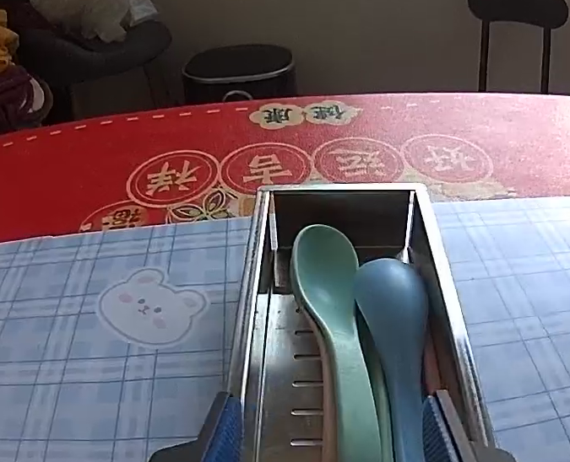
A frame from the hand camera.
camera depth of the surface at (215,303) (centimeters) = 28.3
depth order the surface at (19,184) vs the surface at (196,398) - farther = surface at (19,184)
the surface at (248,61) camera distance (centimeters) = 104.9
